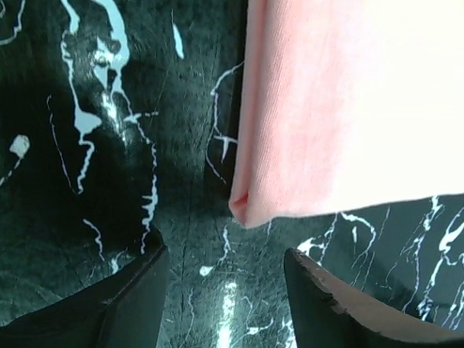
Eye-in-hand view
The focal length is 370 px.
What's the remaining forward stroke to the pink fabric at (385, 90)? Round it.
About 4 cm.
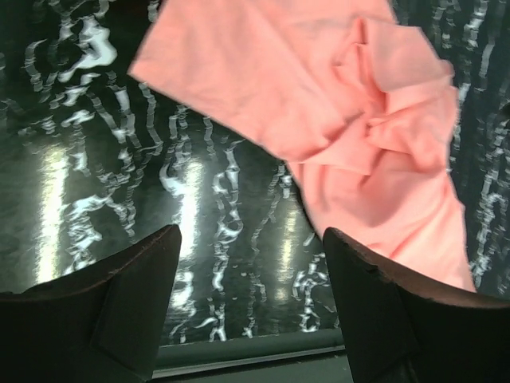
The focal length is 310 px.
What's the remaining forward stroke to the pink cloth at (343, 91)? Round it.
About 25 cm.
